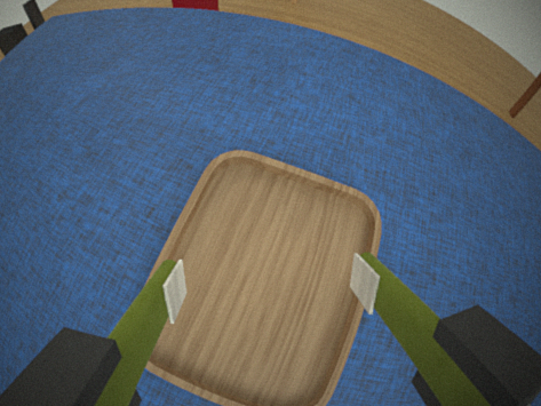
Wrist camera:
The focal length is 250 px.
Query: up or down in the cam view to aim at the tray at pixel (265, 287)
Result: Down.
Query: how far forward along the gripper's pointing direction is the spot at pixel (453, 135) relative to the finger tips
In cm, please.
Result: 16.0 centimetres.
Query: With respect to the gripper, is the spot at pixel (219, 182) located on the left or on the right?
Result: Left.
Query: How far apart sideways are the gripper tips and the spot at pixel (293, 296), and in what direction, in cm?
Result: Right 2.4 centimetres.
